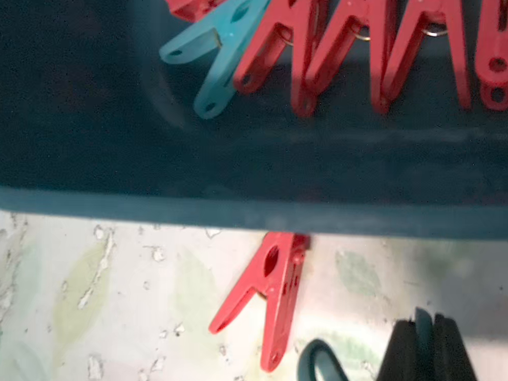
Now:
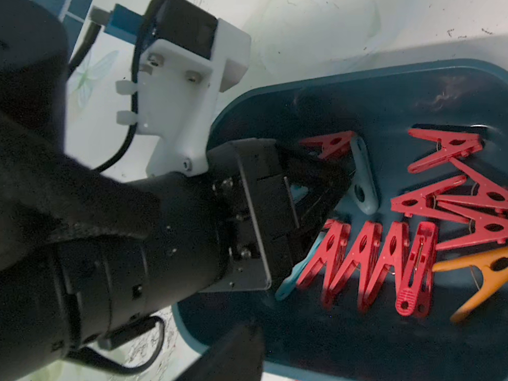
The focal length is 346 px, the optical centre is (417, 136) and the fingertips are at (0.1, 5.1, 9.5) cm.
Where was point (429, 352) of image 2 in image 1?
out of view
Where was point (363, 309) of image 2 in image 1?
[382, 106]
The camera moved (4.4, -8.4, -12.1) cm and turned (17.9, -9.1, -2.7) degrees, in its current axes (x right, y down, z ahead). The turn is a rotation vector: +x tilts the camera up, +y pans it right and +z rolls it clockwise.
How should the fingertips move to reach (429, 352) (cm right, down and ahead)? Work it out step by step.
Match in image 1: out of view, so can't triangulate
Depth by eye ≈ 20.8 cm
Right of the camera ≈ 0.7 cm
Down from the camera ≈ 12.1 cm
Offset = (right, down, depth) - fingertips = (0.7, 12.1, 20.8) - (0.1, 5.1, 9.5) = (0.6, 7.0, 11.3) cm
If I closed now, would that point be between the fingertips? no
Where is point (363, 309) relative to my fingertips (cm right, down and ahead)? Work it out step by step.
Match in image 1: (382, 106)
Lens distortion: small, but non-square pixels can throw off triangulation
Depth by eye ≈ 24.1 cm
Right of the camera ≈ -3.7 cm
Down from the camera ≈ 11.2 cm
Offset = (right, down, depth) - fingertips = (-3.7, 11.2, 24.1) - (0.1, 5.1, 9.5) = (-3.8, 6.1, 14.6) cm
If I closed now, would that point be between the fingertips? no
